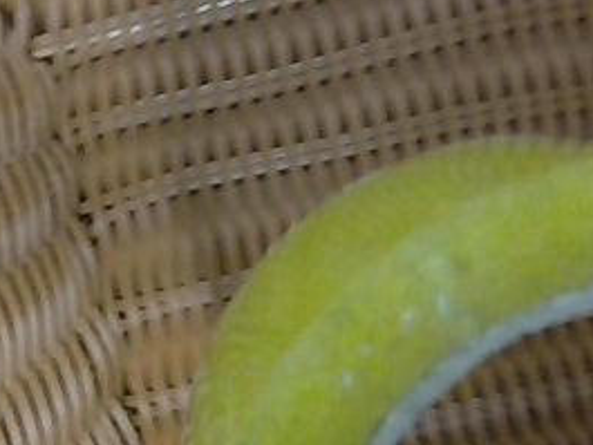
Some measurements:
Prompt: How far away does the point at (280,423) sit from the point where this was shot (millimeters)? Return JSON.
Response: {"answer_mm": 119}

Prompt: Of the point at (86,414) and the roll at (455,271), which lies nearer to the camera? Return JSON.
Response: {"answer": "roll at (455,271)"}

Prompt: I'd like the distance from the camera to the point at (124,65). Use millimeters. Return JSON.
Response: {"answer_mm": 247}

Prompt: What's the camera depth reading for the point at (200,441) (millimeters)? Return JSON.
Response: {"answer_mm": 140}

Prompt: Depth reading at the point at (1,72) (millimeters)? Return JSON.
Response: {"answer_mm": 231}

